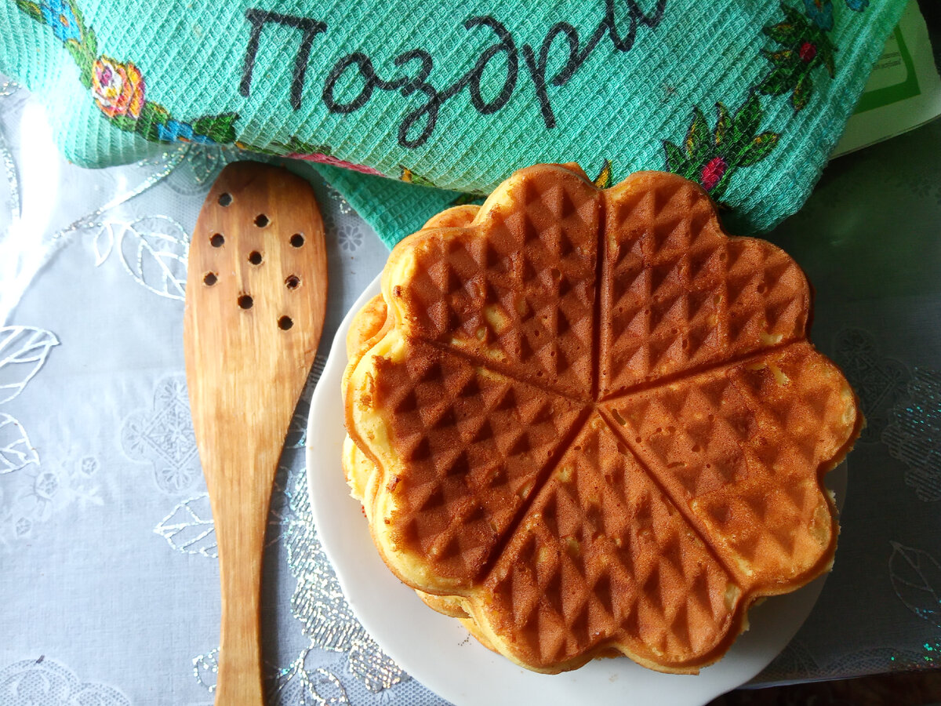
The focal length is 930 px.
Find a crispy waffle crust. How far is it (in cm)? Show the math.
Pixel: (596, 420)
Edges: (392, 251), (795, 587)
Span in the image = √((795 - 392)² + (587 - 251)²) = 525 px
True span ≈ 20.0 cm
Distance from the camera = focal length · true span / span in the image = 930 · 20.0 / 525 = 35.4 cm
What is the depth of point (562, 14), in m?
0.368
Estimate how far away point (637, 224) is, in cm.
36.3
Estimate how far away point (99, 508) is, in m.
0.441
